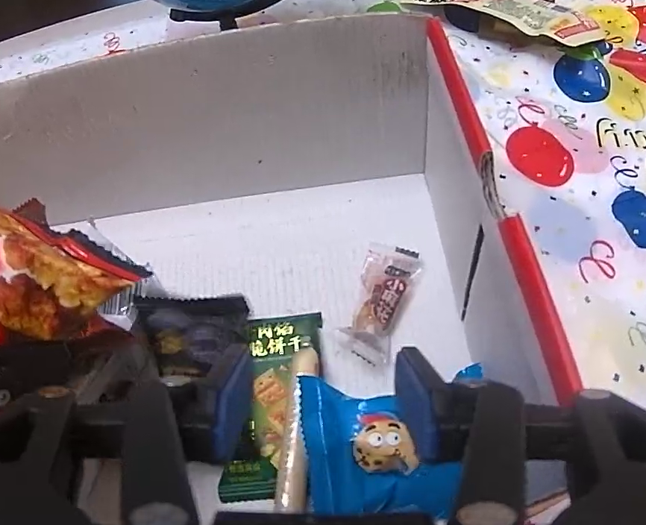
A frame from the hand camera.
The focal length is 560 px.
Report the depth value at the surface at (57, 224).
approx. 32.2 centimetres
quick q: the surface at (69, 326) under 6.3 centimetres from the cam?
no
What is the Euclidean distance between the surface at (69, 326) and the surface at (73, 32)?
approx. 42.9 centimetres
